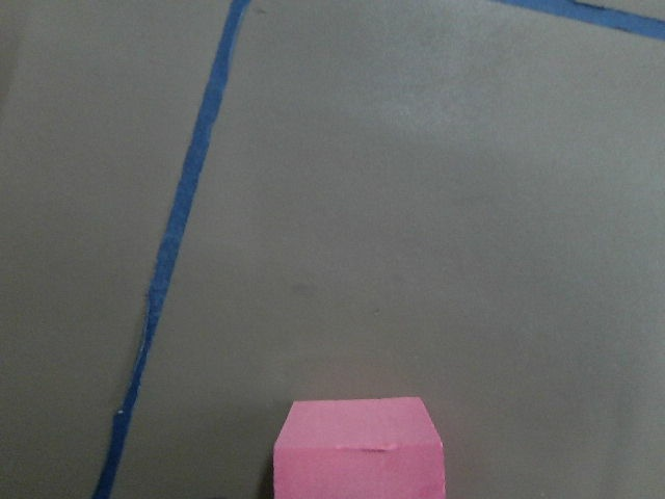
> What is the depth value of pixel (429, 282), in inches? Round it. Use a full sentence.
In camera coordinates, pixel (429, 282) has a depth of 9 inches.
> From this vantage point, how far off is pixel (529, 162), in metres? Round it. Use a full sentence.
The range from the camera to pixel (529, 162) is 0.24 metres.
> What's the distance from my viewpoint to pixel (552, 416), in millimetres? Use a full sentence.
Pixel (552, 416) has a depth from the camera of 234 millimetres.
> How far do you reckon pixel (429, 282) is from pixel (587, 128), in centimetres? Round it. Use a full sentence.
The distance separating pixel (429, 282) and pixel (587, 128) is roughly 11 centimetres.
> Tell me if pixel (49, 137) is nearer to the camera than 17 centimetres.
No
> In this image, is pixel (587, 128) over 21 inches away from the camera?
No
